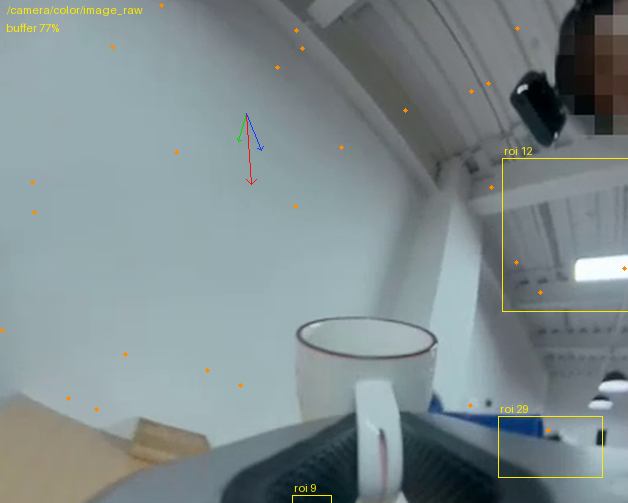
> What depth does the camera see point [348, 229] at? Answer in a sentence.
It's roughly 121.4 centimetres from the lens.
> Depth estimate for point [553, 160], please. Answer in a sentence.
It's 118.9 centimetres away.
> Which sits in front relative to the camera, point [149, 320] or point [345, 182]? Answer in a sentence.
The nearer one is point [149, 320].
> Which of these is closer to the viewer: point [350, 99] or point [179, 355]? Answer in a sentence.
I'd say point [179, 355].
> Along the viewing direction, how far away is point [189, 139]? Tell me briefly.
Somewhere near 85.6 centimetres.
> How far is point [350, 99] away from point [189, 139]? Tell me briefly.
About 92.7 centimetres, straight-line.
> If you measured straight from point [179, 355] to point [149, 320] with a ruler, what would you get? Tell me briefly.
Looks like 14.0 centimetres.
